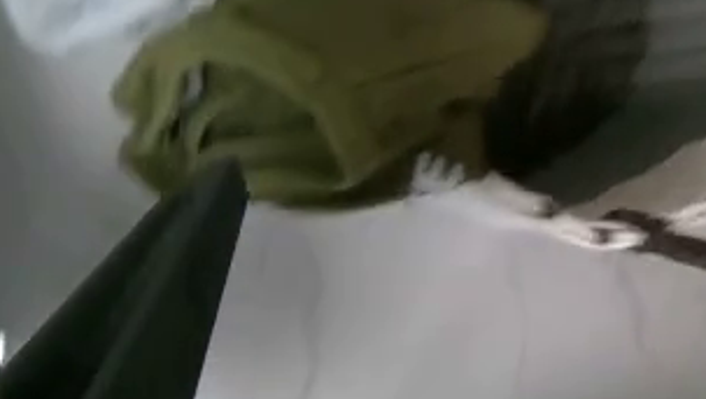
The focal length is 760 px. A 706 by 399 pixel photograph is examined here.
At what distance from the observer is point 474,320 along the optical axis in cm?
81.0

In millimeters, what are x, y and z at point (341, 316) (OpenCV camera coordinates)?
(-9, 117, 770)

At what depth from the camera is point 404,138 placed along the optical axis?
285mm

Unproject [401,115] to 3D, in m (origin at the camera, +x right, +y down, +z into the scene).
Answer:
(0.018, -0.030, 0.278)

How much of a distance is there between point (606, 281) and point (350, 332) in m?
0.311

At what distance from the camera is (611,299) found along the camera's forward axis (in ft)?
2.818

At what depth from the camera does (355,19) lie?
274mm

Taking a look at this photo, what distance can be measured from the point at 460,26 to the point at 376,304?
534 mm

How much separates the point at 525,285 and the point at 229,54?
2.017 ft

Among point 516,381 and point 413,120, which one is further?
point 516,381

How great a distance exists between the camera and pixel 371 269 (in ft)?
2.547

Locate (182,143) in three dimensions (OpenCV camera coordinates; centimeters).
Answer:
(-6.8, -2.3, 32.6)

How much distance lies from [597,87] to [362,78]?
1.659 feet

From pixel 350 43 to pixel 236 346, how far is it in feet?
1.715

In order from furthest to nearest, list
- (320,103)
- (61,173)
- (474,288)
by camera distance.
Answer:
(474,288) > (61,173) > (320,103)

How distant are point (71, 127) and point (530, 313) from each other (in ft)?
1.624

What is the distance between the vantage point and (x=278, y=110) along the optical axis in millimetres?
286

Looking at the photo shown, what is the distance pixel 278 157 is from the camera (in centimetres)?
29.5

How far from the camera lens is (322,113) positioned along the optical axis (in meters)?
0.262

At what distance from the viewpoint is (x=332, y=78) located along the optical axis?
0.263 m

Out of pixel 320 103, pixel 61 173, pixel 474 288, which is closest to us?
pixel 320 103

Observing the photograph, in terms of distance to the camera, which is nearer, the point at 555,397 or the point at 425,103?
the point at 425,103

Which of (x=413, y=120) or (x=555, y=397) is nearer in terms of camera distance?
(x=413, y=120)
